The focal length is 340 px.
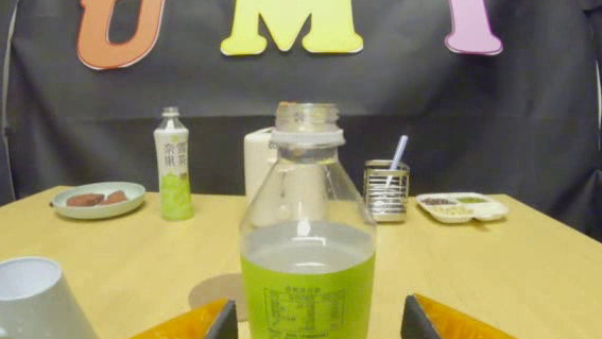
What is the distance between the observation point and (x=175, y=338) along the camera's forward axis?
4.24 inches

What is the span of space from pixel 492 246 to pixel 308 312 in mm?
391

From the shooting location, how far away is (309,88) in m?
0.774

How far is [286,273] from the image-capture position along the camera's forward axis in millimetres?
126

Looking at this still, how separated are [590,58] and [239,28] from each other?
3.350 ft

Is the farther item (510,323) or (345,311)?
(510,323)

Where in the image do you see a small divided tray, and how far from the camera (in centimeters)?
[462, 208], 54.2 centimeters

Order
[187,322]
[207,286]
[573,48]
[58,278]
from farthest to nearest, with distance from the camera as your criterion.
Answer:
[573,48]
[207,286]
[58,278]
[187,322]

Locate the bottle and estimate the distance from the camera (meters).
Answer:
[307,275], 0.125 meters

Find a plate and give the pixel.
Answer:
[99, 200]

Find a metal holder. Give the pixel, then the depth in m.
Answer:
(387, 191), 0.565 m

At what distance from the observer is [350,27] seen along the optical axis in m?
0.759

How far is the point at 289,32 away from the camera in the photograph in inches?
30.13

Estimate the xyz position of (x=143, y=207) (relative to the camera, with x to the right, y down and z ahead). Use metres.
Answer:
(-0.316, 0.088, 0.631)

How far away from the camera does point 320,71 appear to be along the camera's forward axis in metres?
0.770

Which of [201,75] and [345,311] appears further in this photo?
[201,75]

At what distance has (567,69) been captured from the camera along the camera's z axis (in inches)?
27.93

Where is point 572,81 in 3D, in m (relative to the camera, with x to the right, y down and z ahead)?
(0.769, -0.290, 0.711)

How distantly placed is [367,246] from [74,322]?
0.207m

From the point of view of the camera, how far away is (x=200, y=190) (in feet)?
2.651

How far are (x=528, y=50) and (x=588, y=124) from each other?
0.313 metres

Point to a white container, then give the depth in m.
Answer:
[258,162], 0.504 m
